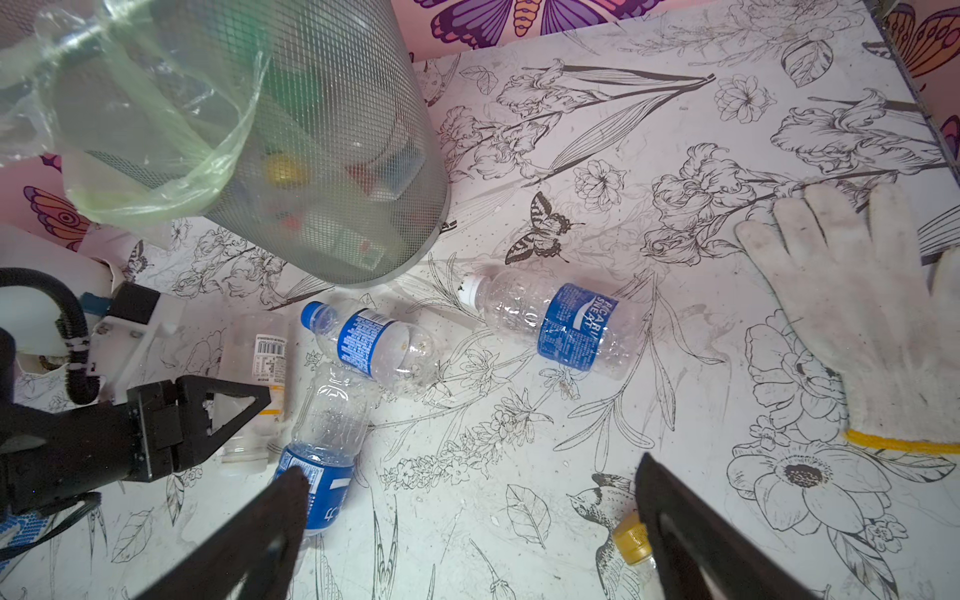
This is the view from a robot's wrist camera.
Does the held bottle near (256, 364) sit on the left-hand side of the gripper in this picture?

Yes.

If the gripper moves 10 centimetres in the direction it points, is it still short of the white work glove, or not?

Yes.

Distance from the end of the fingers to the white-capped bottle near (561, 325), please. Round it. Write numbers in words.

Nineteen centimetres.

Along the approach direction, how far must the gripper still advance to reach the held bottle near (256, 364)? Round it. Write numbers in words.

Twenty-four centimetres.

